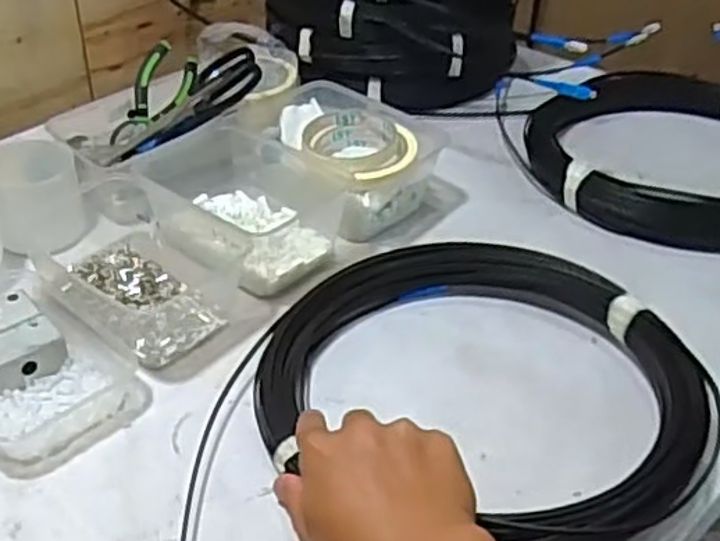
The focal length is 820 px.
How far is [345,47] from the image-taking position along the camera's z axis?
2.934ft

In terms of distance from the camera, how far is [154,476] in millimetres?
518

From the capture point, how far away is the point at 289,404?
548mm

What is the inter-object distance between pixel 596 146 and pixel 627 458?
422mm

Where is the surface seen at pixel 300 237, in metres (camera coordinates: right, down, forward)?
(-0.053, -0.028, 0.715)

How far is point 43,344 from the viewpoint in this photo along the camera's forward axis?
57.6cm

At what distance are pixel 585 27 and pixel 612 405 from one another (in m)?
1.237

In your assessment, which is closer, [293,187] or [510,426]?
[510,426]

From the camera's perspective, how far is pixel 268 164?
2.532ft

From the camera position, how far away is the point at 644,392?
0.583 meters

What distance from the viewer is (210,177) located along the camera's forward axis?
77.6cm

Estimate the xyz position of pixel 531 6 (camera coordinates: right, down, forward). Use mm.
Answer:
(321, -504, 1702)

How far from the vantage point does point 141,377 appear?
0.590 metres

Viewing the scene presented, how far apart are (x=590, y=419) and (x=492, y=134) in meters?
0.391

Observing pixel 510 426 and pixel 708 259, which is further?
pixel 708 259

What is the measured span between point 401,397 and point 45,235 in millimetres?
347

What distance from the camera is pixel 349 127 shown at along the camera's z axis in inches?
30.16

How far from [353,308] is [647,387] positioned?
0.711 feet

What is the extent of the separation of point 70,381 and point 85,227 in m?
0.204

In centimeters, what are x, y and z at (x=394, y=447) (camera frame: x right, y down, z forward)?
(1.7, 9.4, 43.4)
